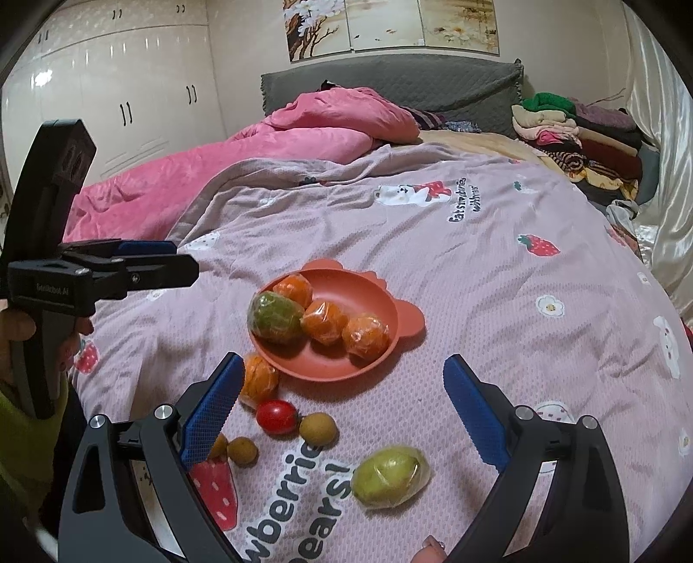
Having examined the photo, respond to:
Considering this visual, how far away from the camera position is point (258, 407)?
185mm

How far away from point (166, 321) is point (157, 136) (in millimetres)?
2474

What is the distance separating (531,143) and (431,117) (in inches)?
26.40

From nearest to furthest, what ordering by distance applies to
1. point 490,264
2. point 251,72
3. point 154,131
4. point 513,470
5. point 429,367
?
point 513,470 < point 429,367 < point 490,264 < point 154,131 < point 251,72

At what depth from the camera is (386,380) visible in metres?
0.20

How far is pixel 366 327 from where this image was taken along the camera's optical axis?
8.26 inches

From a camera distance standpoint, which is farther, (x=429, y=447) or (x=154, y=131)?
(x=154, y=131)

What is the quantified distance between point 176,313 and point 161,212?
0.801ft

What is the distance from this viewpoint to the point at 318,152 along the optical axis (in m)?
0.62

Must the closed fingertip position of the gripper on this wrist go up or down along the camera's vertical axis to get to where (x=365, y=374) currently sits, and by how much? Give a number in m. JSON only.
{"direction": "down", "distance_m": 0.036}

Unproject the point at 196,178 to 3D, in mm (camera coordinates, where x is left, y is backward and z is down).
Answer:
(297, -449, -218)

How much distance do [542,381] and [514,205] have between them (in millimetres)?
386

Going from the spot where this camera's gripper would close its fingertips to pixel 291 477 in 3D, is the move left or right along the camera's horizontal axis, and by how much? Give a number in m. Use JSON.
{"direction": "left", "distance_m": 0.038}

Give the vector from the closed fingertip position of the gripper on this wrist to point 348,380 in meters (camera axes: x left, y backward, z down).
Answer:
(-0.003, -0.077, 0.040)

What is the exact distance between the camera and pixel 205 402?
3.02 inches

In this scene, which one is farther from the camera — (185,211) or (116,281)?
(185,211)

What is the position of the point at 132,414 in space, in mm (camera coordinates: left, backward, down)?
(212, -180, 130)

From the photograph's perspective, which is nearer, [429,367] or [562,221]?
[429,367]

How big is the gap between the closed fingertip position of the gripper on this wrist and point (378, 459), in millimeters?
72

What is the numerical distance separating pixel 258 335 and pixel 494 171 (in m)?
0.71

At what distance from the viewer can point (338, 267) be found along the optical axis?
0.30 metres

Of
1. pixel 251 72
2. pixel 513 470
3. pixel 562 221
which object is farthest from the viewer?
pixel 251 72

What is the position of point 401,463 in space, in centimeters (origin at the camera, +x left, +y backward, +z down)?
(-3.4, -12.7, 10.4)

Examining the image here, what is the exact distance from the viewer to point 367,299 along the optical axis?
267 millimetres

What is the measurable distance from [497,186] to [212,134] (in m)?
2.80

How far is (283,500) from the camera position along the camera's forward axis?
0.14 meters

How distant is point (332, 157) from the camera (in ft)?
2.15
